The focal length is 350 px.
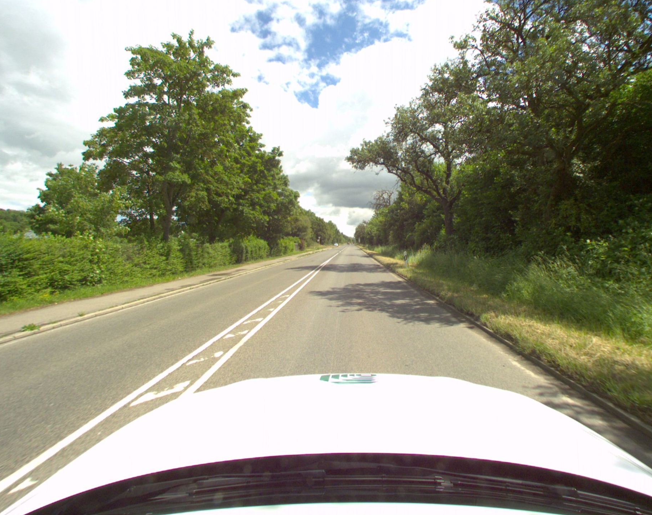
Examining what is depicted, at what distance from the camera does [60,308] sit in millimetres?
10044

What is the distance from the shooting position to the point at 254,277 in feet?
59.8

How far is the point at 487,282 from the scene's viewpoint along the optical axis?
1012 centimetres

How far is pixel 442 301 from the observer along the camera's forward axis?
8517 millimetres

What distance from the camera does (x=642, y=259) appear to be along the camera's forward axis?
7328 mm

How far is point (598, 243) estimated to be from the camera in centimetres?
977

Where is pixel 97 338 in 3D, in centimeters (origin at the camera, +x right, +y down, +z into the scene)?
(-415, 144, 666)

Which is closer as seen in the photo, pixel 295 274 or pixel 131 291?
pixel 131 291

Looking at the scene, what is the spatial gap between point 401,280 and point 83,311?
10549mm

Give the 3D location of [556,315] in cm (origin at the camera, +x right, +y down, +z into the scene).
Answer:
(457, 113, 671)

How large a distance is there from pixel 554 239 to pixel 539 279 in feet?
10.2

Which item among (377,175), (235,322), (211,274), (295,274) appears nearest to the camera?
(235,322)

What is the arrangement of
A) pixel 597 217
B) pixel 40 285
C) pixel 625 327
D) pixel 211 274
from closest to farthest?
pixel 625 327 → pixel 597 217 → pixel 40 285 → pixel 211 274

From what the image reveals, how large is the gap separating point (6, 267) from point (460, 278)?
14737 millimetres

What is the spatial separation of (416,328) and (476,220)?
37.3 feet

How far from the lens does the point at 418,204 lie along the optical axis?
33127 millimetres

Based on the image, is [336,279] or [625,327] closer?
[625,327]

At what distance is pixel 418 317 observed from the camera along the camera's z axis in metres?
7.11

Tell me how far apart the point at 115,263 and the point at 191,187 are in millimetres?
7330

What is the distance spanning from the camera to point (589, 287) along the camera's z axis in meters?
6.77

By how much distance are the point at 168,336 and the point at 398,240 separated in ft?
132

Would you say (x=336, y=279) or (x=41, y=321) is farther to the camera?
(x=336, y=279)

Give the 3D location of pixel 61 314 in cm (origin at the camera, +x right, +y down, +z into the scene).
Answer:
(-653, 138, 911)
